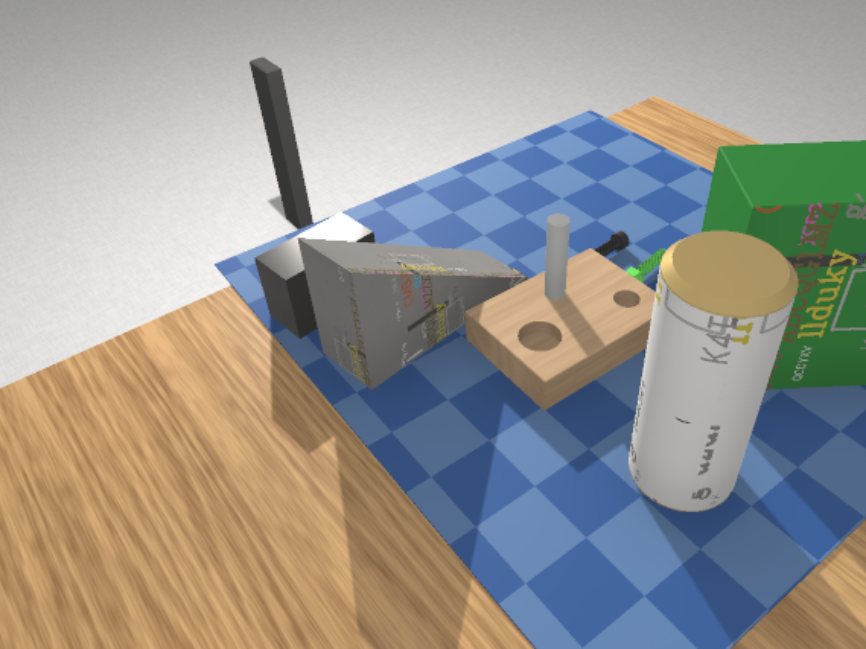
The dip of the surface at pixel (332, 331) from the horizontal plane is 90°.
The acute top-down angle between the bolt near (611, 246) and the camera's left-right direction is 38°.
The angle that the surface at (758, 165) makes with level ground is 0°.
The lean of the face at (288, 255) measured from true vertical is 90°.
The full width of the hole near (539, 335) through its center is 1 inch.
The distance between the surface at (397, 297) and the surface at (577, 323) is 4 inches.
